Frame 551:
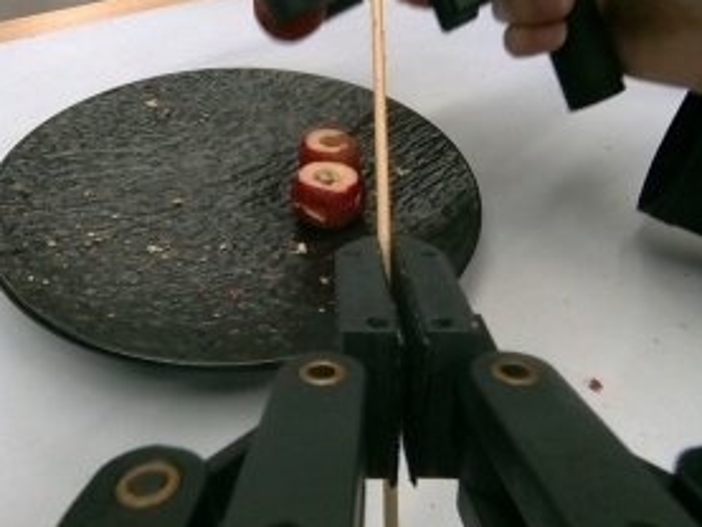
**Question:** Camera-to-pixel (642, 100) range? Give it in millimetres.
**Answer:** 382 mm from the camera.

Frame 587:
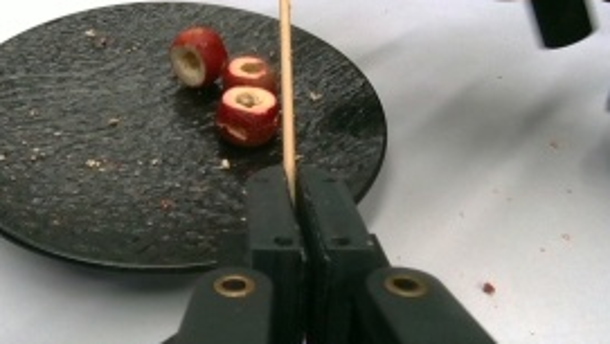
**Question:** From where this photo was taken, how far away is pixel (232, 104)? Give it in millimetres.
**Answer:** Roughly 226 mm from the viewpoint.

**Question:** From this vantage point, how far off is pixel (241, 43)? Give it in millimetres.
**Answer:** Approximately 293 mm.

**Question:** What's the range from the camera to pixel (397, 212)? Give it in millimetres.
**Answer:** 232 mm.

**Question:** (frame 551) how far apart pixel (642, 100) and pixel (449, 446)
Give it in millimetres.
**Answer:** 380 mm or so.

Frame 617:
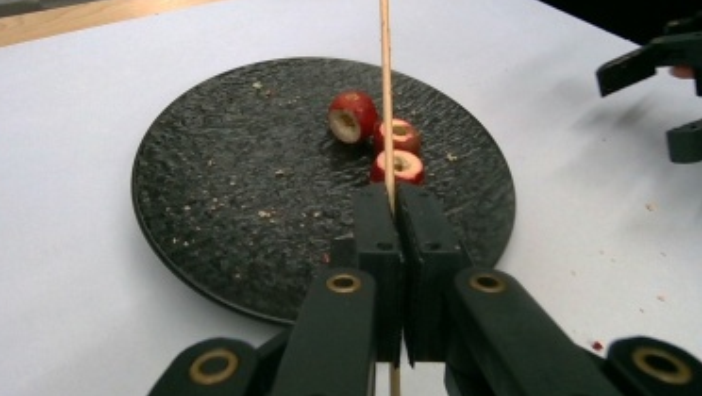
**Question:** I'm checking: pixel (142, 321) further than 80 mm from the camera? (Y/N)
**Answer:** Y

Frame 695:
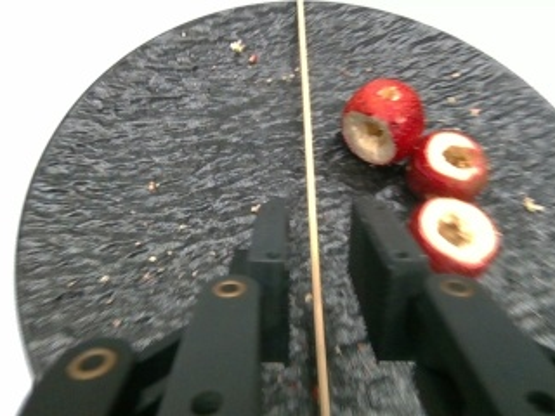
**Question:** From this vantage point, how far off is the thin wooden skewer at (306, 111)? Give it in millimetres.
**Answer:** It's about 155 mm away.

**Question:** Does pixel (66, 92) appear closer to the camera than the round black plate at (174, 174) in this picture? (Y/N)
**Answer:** N

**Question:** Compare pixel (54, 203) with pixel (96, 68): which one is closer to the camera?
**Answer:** Pixel (54, 203), I think.

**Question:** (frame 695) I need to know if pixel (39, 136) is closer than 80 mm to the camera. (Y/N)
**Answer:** N

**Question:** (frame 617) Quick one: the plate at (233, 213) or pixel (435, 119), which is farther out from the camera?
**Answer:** pixel (435, 119)

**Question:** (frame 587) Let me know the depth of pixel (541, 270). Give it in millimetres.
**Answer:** Around 220 mm.

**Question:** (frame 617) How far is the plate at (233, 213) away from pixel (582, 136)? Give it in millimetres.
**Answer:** approx 265 mm

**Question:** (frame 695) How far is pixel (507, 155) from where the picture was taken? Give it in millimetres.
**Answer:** Maybe 154 mm.

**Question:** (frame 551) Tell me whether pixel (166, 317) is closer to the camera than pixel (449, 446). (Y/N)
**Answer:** N

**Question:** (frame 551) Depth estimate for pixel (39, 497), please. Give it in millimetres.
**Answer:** I'd say 155 mm.

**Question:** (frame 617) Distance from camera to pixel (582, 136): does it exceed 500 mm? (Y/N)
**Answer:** N

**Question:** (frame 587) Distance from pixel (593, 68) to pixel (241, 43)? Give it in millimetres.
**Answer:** About 247 mm apart.

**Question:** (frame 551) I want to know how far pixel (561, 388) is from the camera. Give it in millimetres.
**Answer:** The camera is 68 mm from pixel (561, 388).

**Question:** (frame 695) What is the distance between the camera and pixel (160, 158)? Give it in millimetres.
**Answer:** Pixel (160, 158) sits about 139 mm away.

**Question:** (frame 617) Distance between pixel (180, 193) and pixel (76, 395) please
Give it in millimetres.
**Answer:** 95 mm

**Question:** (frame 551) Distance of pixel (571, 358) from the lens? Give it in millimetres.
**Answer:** 211 mm from the camera.

